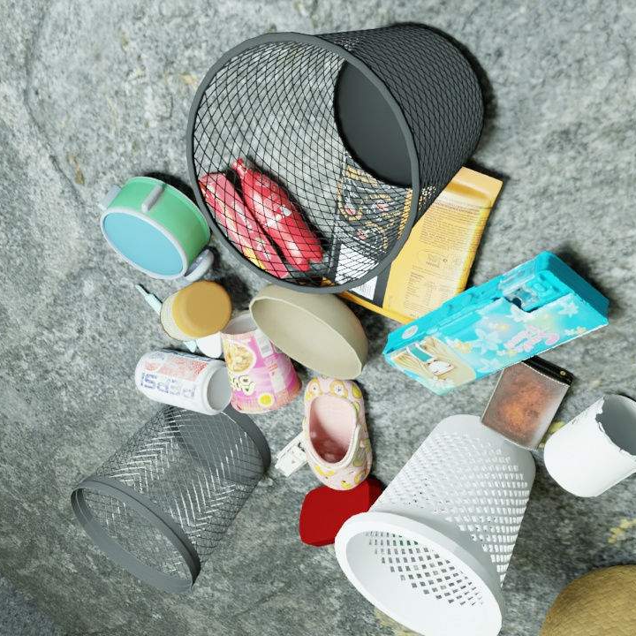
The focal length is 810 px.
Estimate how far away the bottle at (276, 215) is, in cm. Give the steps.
Edge pixels: (237, 159), (312, 263)
True span across the view ≈ 14.0 cm
Apparent span = √((312 - 237)² + (263 - 159)²) = 128 px
Depth = focal length × true span / apparent span = 810 × 14.0 / 128 = 88.6 cm
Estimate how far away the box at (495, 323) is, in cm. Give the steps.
Edge pixels: (404, 373), (586, 282)
True span across the view ≈ 20.6 cm
Apparent span = √((586 - 404)² + (373 - 282)²) = 203 px
Depth = focal length × true span / apparent span = 810 × 20.6 / 203 = 82.2 cm
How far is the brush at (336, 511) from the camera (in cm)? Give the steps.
Edge pixels: (301, 540), (371, 475)
True span across the view ≈ 13.9 cm
Apparent span = √((371 - 301)² + (540 - 475)²) = 96 px
Depth = focal length × true span / apparent span = 810 × 13.9 / 96 = 117.3 cm
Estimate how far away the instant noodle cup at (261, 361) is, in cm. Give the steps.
Edge pixels: (232, 318), (274, 410)
True span across the view ≈ 13.1 cm
Apparent span = √((274 - 232)² + (410 - 318)²) = 101 px
Depth = focal length × true span / apparent span = 810 × 13.1 / 101 = 105.1 cm
